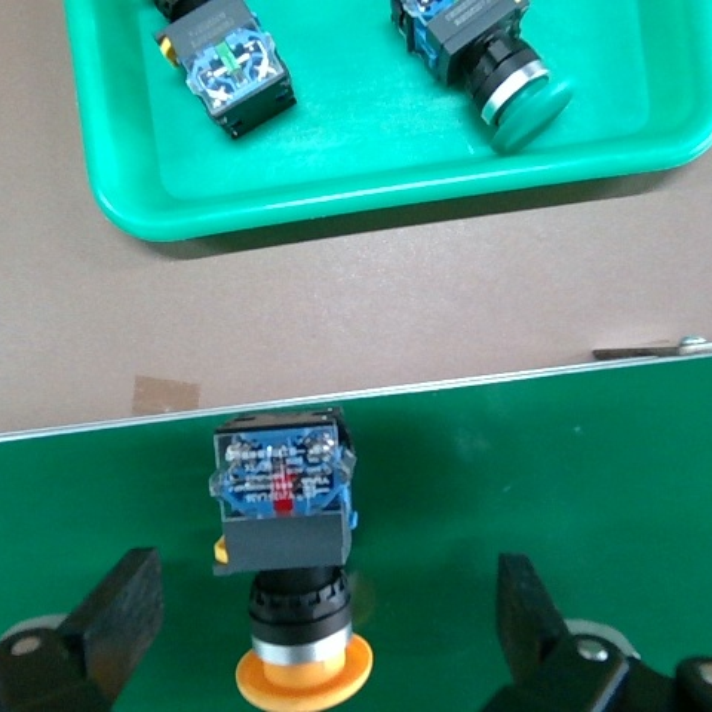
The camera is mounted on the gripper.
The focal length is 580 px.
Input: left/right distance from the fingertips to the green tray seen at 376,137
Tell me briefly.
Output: Best guess: 0.5 in to the right.
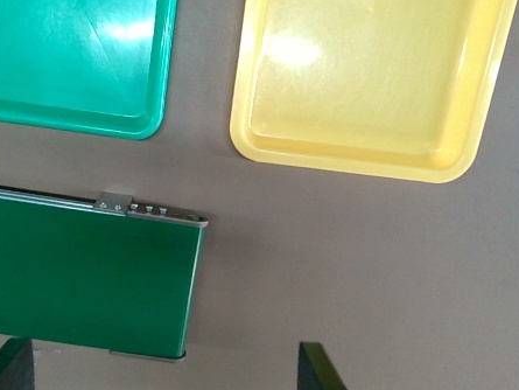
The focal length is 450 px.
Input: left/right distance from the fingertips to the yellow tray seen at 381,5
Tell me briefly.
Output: Best guess: 8.0 in to the right.
